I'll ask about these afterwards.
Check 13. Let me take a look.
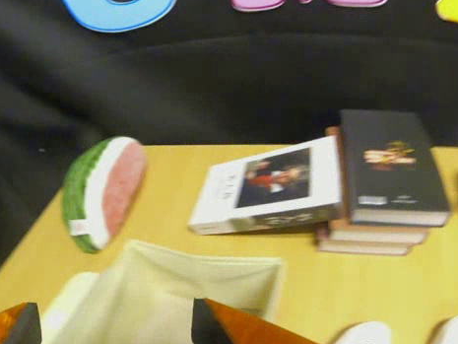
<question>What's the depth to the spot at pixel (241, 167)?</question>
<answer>63.5 centimetres</answer>
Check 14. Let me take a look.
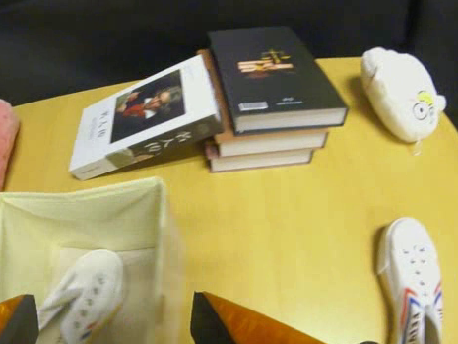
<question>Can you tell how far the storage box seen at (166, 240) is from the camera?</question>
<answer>28.7 centimetres</answer>
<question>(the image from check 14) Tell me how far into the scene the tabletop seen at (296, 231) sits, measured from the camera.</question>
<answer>44.7 centimetres</answer>
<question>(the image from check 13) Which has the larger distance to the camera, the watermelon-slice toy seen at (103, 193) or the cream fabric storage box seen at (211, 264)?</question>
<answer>the watermelon-slice toy</answer>
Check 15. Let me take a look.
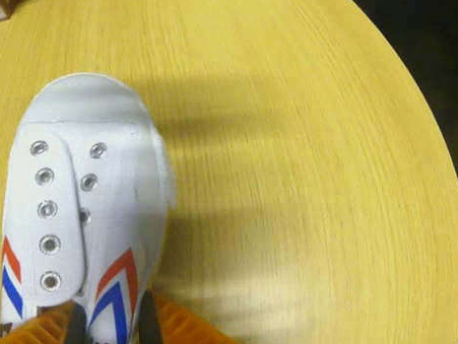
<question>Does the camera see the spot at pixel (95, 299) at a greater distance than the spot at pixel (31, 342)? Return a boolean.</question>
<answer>true</answer>
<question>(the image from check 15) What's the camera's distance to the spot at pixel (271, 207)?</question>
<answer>19.2 centimetres</answer>
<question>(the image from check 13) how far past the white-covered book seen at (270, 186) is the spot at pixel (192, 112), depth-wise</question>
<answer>28.2 centimetres</answer>
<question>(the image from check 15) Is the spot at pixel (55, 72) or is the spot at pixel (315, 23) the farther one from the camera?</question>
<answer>the spot at pixel (315, 23)</answer>
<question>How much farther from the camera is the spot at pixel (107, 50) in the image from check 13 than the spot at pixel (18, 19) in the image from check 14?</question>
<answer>18.2 centimetres</answer>
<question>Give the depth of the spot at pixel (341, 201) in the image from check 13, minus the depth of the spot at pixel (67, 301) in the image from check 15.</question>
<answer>34.7 centimetres</answer>
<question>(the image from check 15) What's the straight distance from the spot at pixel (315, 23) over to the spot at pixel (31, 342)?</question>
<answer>33.1 centimetres</answer>
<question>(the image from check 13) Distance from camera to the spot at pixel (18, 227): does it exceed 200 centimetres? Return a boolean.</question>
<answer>false</answer>
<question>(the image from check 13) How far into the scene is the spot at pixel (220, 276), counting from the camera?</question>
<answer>36.0 centimetres</answer>
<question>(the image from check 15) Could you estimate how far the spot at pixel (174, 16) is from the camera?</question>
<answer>25.6 centimetres</answer>
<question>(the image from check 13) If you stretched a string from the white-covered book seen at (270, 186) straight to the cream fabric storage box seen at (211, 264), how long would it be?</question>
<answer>23.7 centimetres</answer>
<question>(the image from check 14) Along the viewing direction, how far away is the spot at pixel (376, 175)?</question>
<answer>50.3 centimetres</answer>
